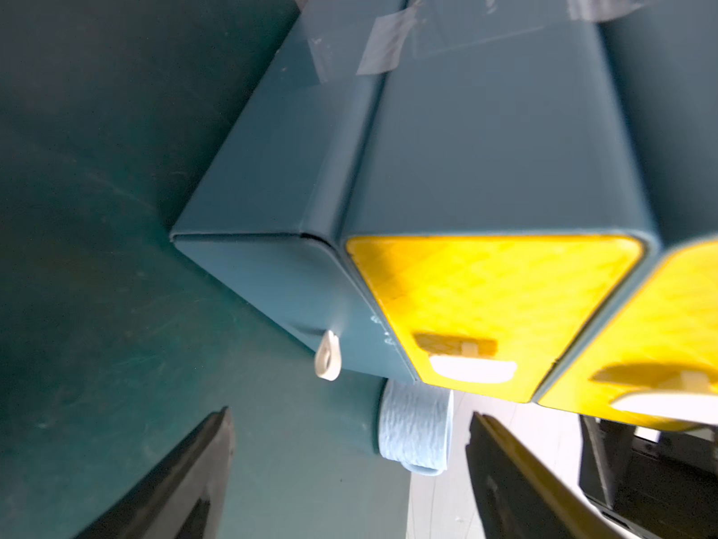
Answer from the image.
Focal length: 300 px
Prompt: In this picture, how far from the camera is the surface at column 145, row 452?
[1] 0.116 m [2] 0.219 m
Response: [1] 0.116 m

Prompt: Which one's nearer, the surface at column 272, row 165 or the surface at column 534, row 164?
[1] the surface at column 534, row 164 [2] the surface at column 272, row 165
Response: [1] the surface at column 534, row 164

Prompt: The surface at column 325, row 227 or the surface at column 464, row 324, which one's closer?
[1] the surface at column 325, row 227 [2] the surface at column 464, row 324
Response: [1] the surface at column 325, row 227

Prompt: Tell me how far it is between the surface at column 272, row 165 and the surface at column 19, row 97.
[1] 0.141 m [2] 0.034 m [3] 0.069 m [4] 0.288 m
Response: [3] 0.069 m

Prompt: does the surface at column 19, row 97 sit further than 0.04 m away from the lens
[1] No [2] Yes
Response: [2] Yes

